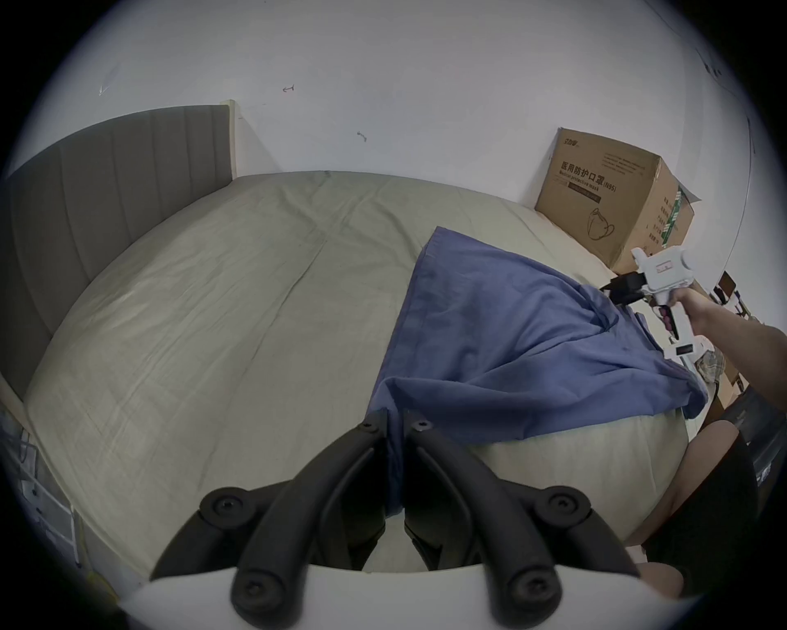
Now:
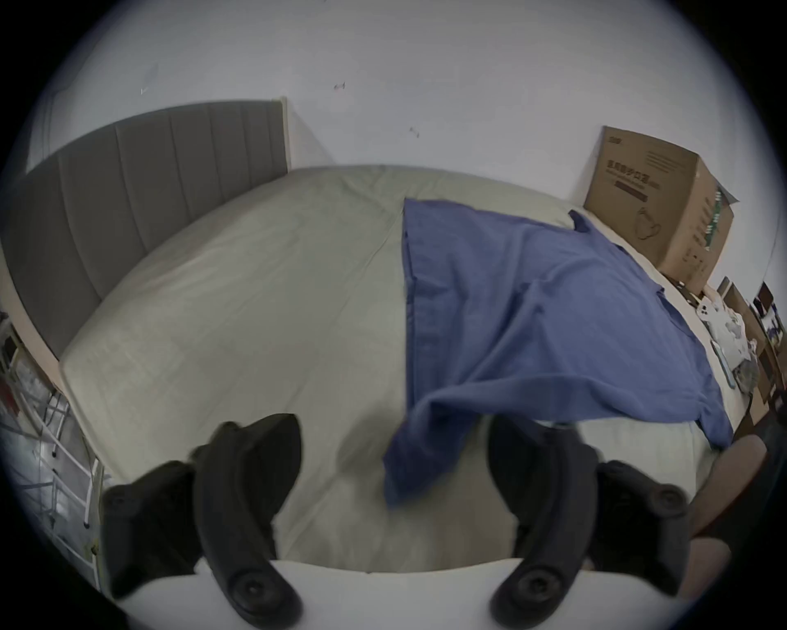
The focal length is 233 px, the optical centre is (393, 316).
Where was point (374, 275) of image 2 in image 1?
[290, 313]
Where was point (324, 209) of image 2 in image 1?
[254, 229]
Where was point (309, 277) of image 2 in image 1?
[227, 317]
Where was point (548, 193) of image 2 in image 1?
[498, 196]
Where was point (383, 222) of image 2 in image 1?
[311, 243]
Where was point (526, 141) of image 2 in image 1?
[477, 144]
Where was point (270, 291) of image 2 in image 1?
[191, 335]
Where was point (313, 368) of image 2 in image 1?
[227, 424]
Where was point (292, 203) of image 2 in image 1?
[226, 221]
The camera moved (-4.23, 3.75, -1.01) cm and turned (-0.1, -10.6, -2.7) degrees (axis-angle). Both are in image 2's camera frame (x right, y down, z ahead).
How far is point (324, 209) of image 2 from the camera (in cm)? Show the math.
Same point in image 1: (254, 229)
Lens distortion: too large to triangulate
Estimated depth ≈ 42.0 cm
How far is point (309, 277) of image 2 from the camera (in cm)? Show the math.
Same point in image 1: (227, 317)
Lens distortion: too large to triangulate
Estimated depth ≈ 25.2 cm
